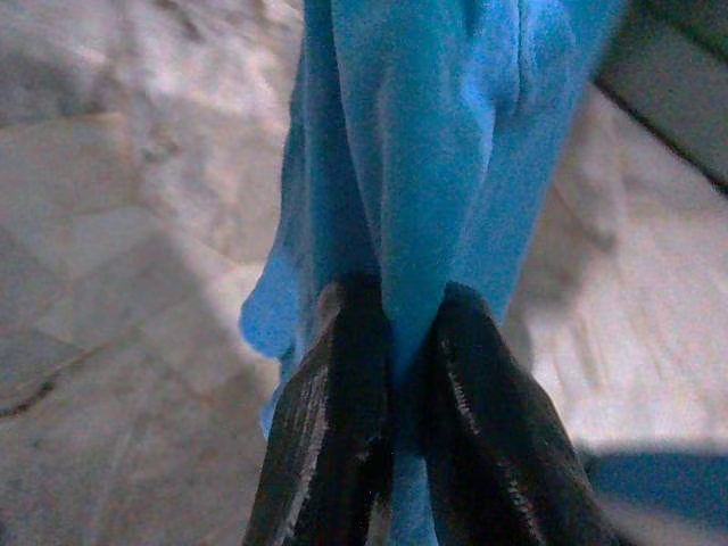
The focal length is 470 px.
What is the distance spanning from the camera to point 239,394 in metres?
0.666

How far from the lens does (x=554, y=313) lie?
31.31 inches

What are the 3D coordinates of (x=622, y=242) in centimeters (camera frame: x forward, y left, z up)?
(86.1, -47.7, 5.4)

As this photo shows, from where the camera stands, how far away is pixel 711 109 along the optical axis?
0.814 m

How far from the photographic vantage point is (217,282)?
0.734 metres

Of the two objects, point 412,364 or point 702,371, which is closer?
point 412,364

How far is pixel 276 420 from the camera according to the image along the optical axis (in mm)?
62

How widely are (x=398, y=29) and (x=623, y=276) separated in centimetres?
89.7

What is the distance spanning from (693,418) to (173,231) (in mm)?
912

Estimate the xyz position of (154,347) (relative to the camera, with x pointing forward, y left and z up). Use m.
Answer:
(0.682, 0.318, -0.113)

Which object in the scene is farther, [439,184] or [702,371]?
[702,371]

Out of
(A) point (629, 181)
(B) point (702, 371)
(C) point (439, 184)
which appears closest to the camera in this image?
(C) point (439, 184)

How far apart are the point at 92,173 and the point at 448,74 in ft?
2.934

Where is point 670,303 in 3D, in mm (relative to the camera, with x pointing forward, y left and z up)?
(826, -544, -57)

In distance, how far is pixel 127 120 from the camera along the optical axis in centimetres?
83.8

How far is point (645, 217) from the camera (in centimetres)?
88.4

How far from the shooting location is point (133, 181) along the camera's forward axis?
0.798 metres

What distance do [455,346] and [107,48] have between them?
3.528 feet

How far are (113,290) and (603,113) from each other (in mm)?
1001

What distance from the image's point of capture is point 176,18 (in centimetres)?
93.7

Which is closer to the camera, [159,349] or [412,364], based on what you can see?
[412,364]

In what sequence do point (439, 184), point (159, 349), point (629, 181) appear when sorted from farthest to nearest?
point (629, 181) → point (159, 349) → point (439, 184)

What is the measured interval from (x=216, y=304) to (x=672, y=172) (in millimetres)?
912
